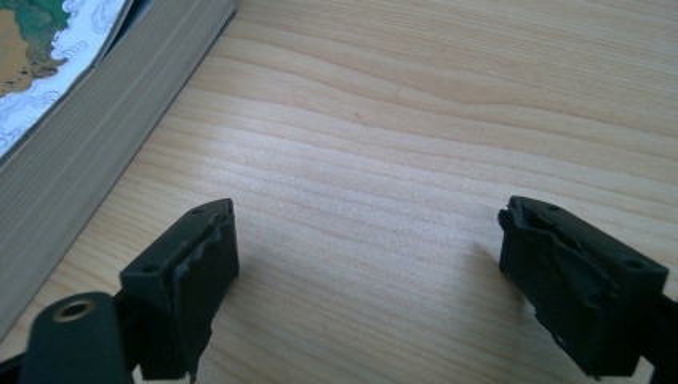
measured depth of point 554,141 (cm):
12.8
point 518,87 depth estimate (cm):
14.1
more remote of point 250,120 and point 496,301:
point 250,120
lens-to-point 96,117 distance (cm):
10.1
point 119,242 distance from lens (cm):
10.9
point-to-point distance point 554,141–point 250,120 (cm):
11.4
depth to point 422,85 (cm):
14.2
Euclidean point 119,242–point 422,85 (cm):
12.4
